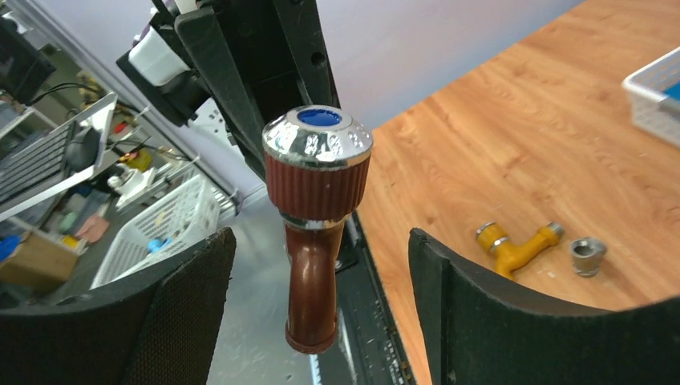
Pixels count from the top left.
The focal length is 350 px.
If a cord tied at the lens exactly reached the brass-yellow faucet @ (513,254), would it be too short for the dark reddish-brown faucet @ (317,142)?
No

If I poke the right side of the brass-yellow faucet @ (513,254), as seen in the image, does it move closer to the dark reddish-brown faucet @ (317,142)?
Yes

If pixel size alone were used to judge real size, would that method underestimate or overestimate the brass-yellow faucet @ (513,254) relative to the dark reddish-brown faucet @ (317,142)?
Underestimate

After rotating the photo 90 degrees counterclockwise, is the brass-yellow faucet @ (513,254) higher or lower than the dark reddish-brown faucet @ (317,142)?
Higher

